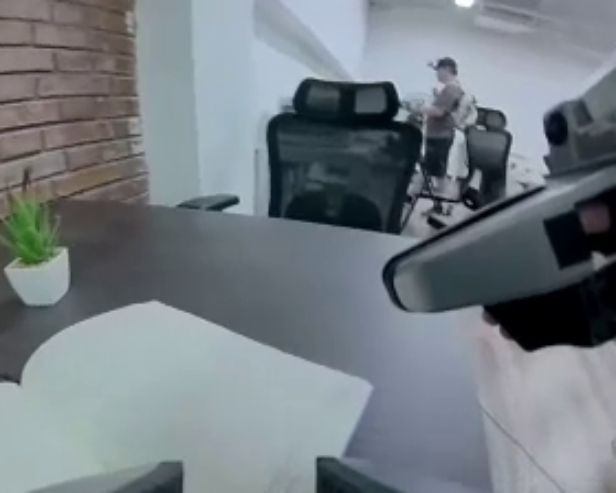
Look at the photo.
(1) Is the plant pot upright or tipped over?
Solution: Upright
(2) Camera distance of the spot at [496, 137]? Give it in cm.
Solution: 264.5
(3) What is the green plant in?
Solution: A small white pot
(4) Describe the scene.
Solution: A dark table stands in a white-walled room with a brick section on the left. A white sheet-like item and a small potted plant are on the table, and a robotic device reaches in from the right. Black office chairs and a person wearing a cap are in the background.
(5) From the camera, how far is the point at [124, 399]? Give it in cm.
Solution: 17.3
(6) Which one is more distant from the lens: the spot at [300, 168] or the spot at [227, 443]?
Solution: spot at [300, 168]
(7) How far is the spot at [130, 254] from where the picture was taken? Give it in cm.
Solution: 40.3
